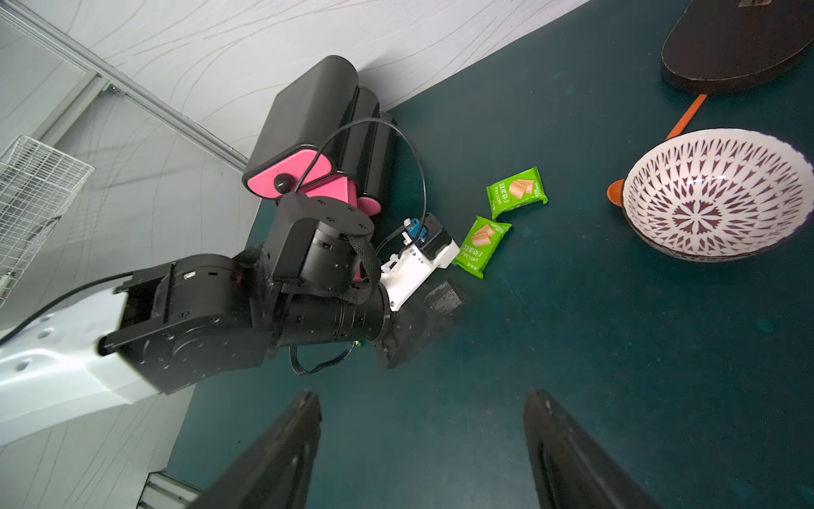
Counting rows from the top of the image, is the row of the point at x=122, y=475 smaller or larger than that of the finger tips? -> Larger
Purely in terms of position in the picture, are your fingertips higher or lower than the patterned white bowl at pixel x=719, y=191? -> Lower
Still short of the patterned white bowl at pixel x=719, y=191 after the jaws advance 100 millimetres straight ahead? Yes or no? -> Yes
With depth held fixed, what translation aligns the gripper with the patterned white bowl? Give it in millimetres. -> Right by 279 millimetres; up by 14 millimetres
